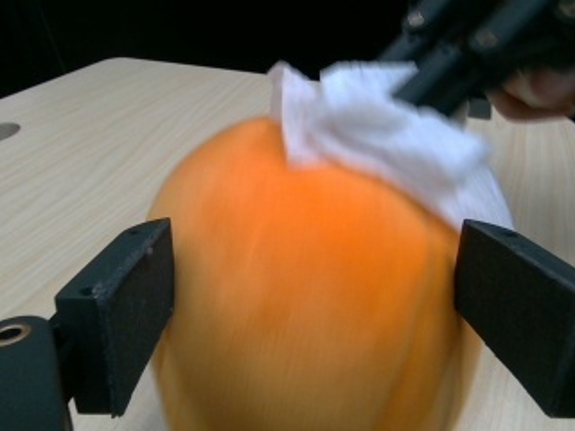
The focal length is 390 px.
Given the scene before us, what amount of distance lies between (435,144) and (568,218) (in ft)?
0.673

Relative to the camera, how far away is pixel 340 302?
9.9cm

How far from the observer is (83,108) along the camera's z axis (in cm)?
42.2

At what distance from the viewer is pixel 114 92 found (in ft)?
1.507

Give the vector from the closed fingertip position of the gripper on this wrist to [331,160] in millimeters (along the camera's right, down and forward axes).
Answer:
(6, -24, 4)

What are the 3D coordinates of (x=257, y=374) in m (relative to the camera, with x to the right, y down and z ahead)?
(-0.007, 0.040, 0.097)

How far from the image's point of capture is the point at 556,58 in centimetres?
13.4

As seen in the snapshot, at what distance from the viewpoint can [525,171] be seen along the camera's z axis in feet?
1.004

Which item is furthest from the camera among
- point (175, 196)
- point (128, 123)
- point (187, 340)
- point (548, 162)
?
point (128, 123)

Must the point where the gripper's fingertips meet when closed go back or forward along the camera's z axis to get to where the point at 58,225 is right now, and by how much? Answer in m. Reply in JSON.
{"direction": "forward", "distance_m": 0.148}

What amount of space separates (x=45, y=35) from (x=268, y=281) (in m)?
1.568

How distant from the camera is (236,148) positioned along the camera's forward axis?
0.363ft

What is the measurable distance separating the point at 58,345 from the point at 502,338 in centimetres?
8.4

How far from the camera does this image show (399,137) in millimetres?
116

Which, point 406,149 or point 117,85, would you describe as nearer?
point 406,149

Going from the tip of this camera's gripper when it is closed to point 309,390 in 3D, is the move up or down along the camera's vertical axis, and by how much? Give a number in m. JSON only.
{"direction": "down", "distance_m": 0.036}

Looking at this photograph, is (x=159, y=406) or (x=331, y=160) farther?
(x=159, y=406)

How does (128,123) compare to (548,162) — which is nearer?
(548,162)

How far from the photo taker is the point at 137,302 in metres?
0.074

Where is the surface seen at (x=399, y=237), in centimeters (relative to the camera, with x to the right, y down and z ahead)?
(3.0, 0.6, 10.7)

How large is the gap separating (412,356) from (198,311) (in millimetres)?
58

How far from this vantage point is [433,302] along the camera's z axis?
9.2cm

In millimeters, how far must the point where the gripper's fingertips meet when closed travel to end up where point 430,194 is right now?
38

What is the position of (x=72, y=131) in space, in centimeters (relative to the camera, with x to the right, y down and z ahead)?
(-21.1, -8.2, 37.7)

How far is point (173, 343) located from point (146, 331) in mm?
17

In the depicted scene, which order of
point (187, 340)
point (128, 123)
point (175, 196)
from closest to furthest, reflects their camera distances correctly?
1. point (187, 340)
2. point (175, 196)
3. point (128, 123)
